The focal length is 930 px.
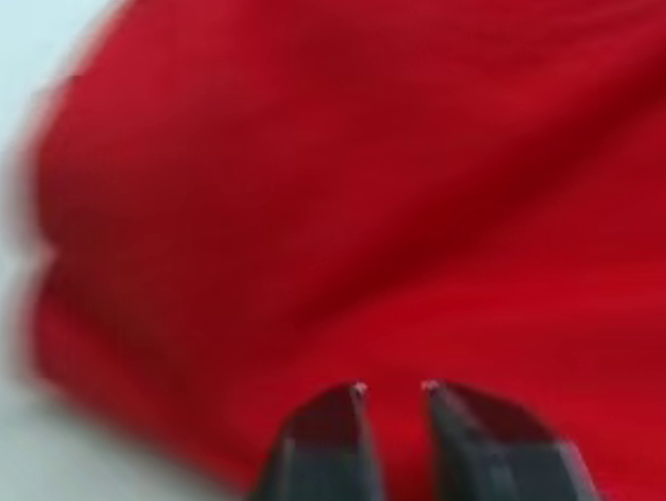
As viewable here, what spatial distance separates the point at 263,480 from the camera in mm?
72

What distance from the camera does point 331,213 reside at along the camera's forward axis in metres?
0.113

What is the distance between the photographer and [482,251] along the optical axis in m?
0.120

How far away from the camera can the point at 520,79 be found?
0.123 m

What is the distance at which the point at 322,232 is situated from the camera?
11.2cm

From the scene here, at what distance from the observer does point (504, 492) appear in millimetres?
69
